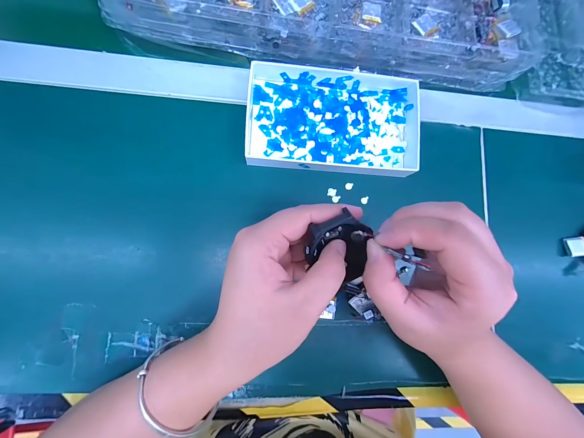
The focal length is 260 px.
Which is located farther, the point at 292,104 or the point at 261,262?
the point at 292,104

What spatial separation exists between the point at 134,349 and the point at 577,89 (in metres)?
0.57

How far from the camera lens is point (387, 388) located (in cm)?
25.6

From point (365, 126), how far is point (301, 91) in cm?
7.9

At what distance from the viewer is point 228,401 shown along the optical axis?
23.8 cm

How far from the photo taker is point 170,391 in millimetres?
163

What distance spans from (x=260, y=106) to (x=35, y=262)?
0.847 ft

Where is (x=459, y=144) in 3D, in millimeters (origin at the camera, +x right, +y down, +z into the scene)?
(190, -84, 295)

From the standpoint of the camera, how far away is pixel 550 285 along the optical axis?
302 mm

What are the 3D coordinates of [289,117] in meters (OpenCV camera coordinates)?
(-0.002, -0.109, 0.278)

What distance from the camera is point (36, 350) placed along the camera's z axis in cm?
22.9

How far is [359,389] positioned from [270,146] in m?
0.26

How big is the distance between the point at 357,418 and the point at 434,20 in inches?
17.87

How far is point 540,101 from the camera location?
30.6 cm

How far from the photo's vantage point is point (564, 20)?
0.31m

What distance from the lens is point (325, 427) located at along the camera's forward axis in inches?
11.22

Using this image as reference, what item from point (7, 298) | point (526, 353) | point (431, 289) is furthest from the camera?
point (526, 353)

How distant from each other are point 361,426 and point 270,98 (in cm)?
37.8

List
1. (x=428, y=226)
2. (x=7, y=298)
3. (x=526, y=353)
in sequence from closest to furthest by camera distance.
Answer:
(x=428, y=226) → (x=7, y=298) → (x=526, y=353)

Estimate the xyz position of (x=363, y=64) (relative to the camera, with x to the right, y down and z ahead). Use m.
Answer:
(0.079, -0.171, 0.288)

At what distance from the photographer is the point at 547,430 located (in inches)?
7.93

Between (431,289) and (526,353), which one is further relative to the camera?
(526,353)

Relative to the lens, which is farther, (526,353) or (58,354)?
(526,353)
